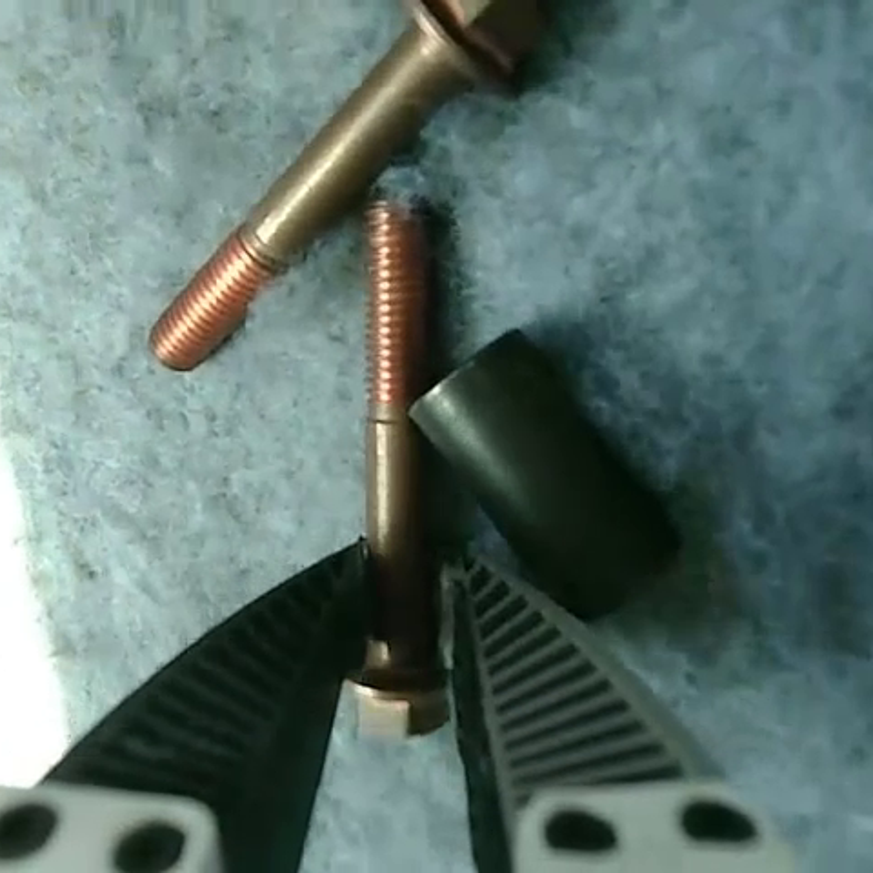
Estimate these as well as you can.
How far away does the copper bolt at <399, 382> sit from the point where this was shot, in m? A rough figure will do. 0.11 m
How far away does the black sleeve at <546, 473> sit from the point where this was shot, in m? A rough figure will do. 0.10 m
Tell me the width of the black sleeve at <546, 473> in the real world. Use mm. 18 mm
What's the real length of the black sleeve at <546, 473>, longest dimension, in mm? 35 mm
